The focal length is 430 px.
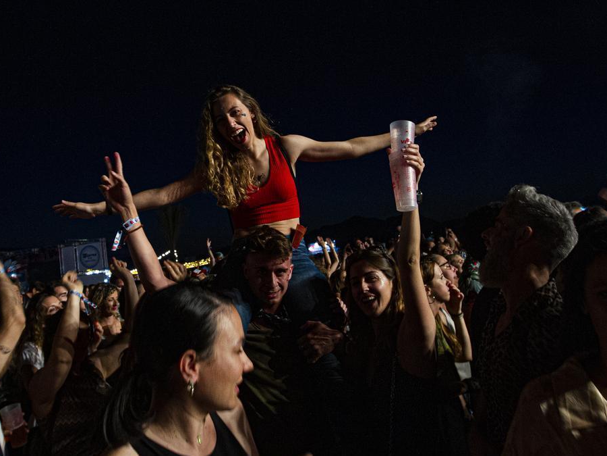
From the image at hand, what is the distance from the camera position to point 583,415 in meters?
1.42

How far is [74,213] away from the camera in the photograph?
2.87 m

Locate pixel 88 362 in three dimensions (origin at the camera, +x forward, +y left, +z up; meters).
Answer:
(3.08, 1.58, -0.99)

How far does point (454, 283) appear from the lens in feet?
17.8

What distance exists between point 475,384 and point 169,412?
5.87 feet

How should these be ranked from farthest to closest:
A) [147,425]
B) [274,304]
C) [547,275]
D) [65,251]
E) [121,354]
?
[65,251]
[121,354]
[274,304]
[547,275]
[147,425]

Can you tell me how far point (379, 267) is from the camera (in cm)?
278

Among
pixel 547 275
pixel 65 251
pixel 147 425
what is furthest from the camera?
pixel 65 251

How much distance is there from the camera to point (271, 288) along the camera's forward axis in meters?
2.58

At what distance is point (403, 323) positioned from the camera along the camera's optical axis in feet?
7.75

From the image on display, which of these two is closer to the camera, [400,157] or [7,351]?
[400,157]

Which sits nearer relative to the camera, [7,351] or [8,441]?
[7,351]

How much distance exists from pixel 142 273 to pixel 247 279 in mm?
629

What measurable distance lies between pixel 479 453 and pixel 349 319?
1159 mm

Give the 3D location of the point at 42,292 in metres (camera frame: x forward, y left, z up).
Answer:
(4.71, 2.95, -0.72)

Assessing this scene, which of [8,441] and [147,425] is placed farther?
[8,441]

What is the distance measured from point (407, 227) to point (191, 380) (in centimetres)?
129

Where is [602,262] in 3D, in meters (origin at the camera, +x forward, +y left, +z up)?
(1.56, -1.07, -0.12)

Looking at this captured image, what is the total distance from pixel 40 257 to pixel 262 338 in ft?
104

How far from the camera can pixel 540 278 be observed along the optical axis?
201 cm

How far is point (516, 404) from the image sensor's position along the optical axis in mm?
1729

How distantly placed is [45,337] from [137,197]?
55.4 inches

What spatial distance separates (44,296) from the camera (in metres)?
4.33
